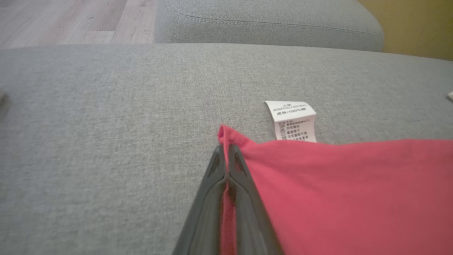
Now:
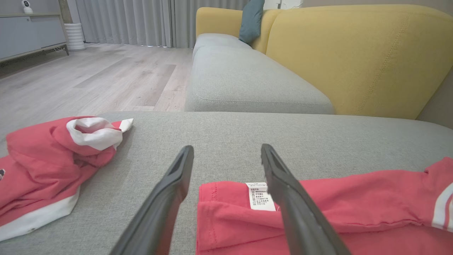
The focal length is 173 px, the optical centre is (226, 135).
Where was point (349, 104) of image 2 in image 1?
[410, 37]
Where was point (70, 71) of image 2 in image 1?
out of view
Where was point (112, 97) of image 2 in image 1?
[52, 18]
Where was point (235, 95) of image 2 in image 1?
[244, 9]
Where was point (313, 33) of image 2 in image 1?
out of view
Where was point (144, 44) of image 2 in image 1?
out of view
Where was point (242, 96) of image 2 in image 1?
[258, 11]
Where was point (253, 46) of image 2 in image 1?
out of view
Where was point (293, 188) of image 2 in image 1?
on the gripper
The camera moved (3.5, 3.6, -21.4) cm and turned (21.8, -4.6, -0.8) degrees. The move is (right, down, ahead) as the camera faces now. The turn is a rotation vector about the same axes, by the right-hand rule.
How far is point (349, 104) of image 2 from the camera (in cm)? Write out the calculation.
Match in image 1: (410, 37)
Lens distortion: too large to triangulate
Depth by eye ≈ 64.4 cm
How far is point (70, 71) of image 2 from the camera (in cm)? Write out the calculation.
Match in image 1: out of view, so can't triangulate
Depth by eye ≈ 168.7 cm
